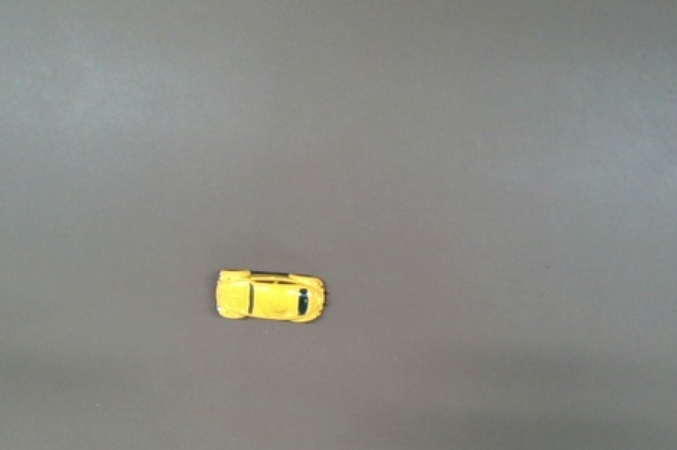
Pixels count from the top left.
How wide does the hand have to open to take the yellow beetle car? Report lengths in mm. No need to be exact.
44mm
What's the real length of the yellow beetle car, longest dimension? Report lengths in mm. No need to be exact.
105mm
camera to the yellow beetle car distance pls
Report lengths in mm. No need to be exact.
535mm
